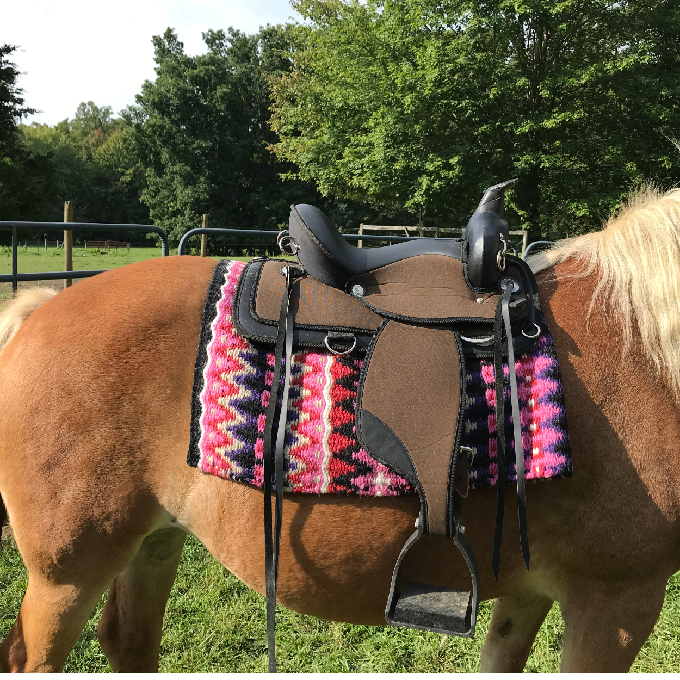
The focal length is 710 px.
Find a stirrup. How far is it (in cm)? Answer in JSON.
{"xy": [435, 597], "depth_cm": 140.8}
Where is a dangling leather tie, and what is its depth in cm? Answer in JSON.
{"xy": [279, 456], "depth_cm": 137.0}
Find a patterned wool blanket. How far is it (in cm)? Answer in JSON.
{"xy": [334, 412], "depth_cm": 140.9}
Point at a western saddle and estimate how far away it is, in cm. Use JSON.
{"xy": [400, 350], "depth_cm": 142.9}
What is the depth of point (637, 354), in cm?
146.5
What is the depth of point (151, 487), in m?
1.451
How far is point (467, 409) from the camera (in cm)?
140.2
